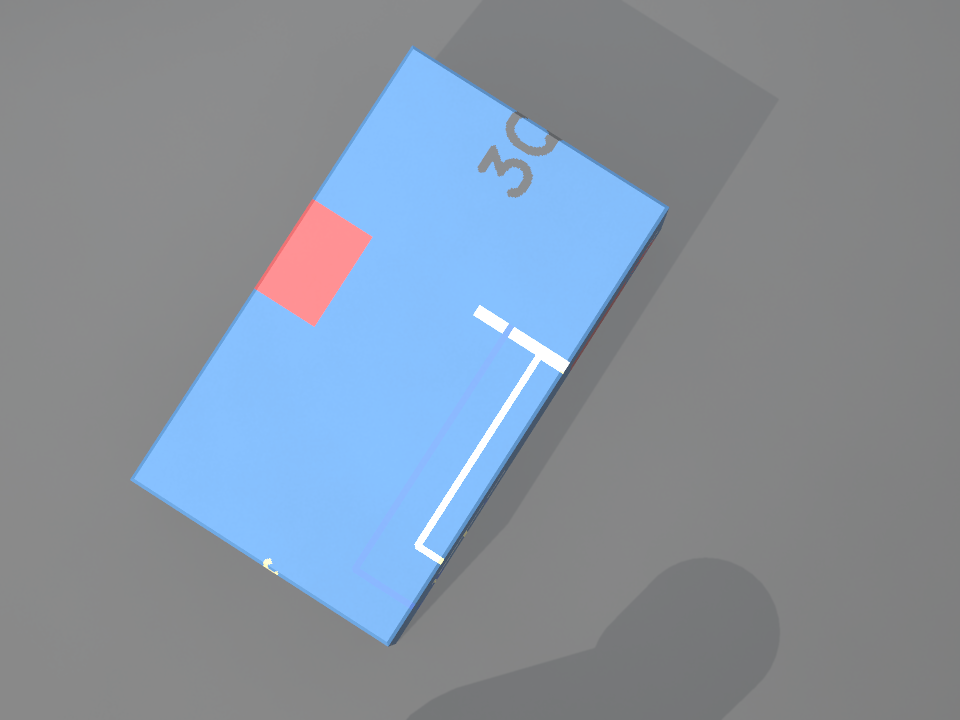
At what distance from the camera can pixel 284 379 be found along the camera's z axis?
64.3 cm

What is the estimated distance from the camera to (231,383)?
2.110 ft

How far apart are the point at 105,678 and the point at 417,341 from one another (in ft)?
0.39

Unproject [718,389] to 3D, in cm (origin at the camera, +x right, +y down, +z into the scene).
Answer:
(5.9, 0.7, 68.4)

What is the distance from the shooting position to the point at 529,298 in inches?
25.35

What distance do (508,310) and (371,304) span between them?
0.104 feet

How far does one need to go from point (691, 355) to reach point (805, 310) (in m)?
0.03

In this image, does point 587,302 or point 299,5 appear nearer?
point 587,302

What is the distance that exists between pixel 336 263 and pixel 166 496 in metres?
0.07

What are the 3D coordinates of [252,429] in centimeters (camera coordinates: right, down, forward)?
(-5.3, 1.6, 64.2)

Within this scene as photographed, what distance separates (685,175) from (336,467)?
120 millimetres

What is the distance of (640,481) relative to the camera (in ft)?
2.24

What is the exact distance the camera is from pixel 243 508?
2.102ft

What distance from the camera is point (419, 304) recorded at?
644mm

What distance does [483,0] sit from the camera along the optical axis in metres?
0.69

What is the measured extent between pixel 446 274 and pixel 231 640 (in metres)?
0.11

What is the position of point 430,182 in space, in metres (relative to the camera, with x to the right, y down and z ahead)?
(-0.012, -0.041, 0.646)

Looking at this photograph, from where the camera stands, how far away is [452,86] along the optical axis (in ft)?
2.13

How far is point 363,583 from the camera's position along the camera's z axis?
639 mm

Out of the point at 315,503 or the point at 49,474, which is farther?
the point at 49,474

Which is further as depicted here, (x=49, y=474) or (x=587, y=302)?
(x=49, y=474)
